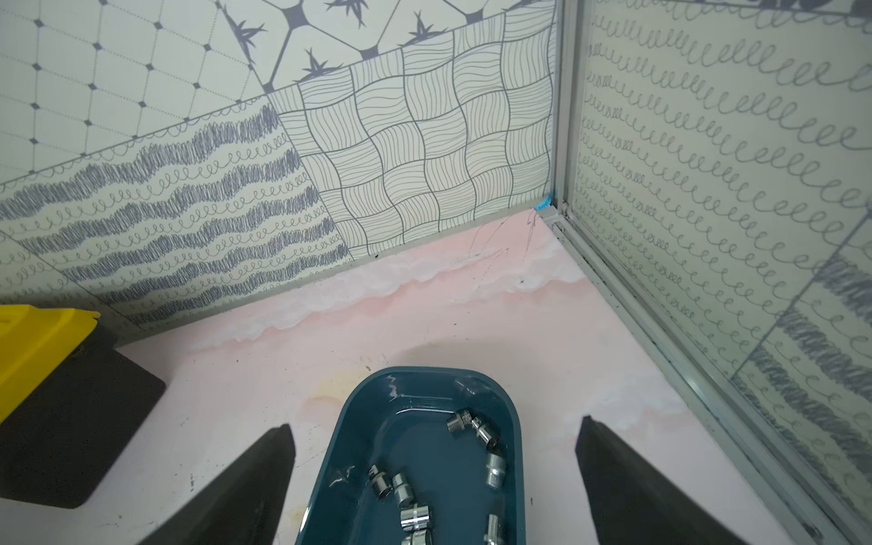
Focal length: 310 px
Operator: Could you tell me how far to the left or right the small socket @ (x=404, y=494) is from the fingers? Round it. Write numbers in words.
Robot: Left three centimetres.
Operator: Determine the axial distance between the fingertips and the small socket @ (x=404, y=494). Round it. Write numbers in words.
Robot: Eleven centimetres.
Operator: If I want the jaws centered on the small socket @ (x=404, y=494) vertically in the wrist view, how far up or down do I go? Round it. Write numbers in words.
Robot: Down twenty-two centimetres.
